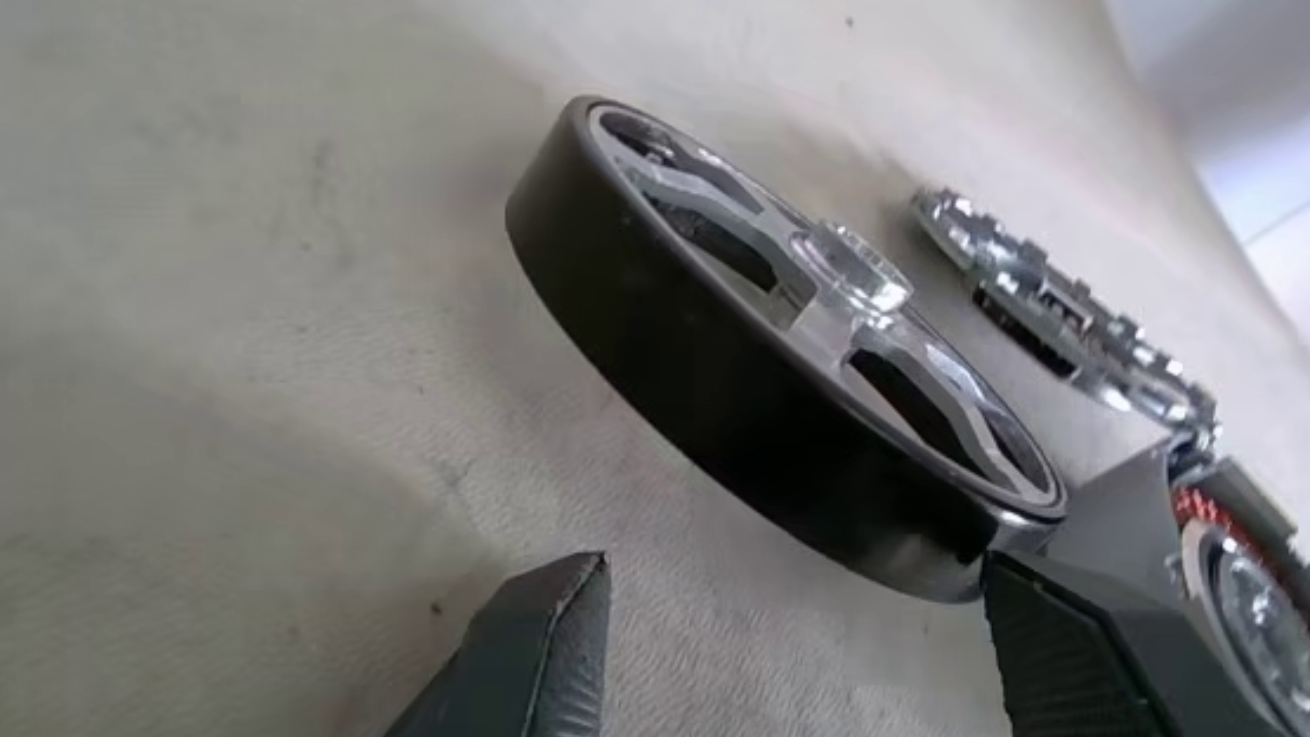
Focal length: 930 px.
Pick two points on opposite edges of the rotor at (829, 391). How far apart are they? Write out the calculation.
Physical size ≈ 7.6 cm
Edges: (534, 162), (1021, 540)
Apparent size = √((1021 - 534)² + (540 - 162)²) = 616 px
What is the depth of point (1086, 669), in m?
0.080
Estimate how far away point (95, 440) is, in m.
0.082
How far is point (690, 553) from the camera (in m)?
0.122
